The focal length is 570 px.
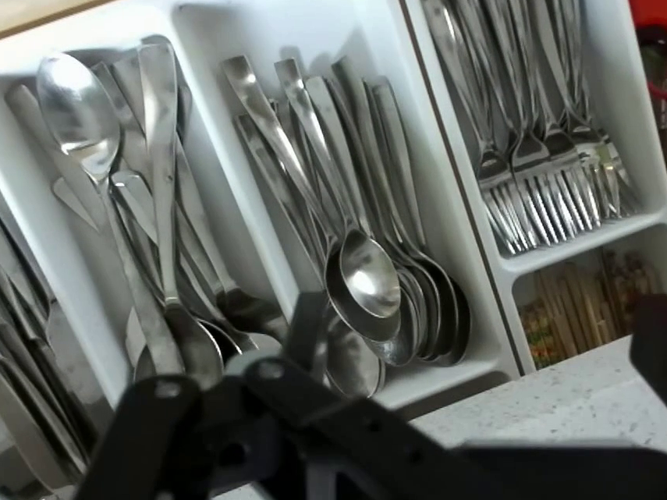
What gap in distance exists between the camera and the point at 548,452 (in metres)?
0.092

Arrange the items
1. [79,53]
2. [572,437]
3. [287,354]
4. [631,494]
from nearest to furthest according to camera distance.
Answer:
[631,494]
[287,354]
[572,437]
[79,53]

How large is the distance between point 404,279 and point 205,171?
5.70 inches

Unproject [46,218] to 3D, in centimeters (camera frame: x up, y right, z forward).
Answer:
(1.9, -17.1, 35.3)

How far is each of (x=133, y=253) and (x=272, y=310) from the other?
9.2 centimetres

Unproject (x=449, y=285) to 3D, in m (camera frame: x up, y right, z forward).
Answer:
(-0.023, 0.076, 0.369)

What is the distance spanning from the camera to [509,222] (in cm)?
36.6

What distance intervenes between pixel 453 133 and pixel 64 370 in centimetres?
28.8

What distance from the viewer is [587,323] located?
1.295 feet

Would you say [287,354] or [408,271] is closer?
[287,354]

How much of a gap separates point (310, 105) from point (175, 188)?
0.098 m

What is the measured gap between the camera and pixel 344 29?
1.180 ft

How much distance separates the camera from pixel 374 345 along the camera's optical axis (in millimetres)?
370

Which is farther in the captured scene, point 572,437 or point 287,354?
point 572,437

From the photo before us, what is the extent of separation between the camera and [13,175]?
0.337m

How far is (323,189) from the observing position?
1.206ft

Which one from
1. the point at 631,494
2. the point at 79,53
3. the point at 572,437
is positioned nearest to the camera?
the point at 631,494

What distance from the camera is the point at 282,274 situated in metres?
0.358

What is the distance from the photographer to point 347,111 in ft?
1.193

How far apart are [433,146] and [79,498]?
0.940ft

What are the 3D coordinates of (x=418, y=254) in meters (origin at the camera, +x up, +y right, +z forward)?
(-0.003, 0.056, 0.374)

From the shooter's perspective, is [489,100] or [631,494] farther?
[489,100]

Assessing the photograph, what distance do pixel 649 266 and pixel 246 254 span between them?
0.903 feet
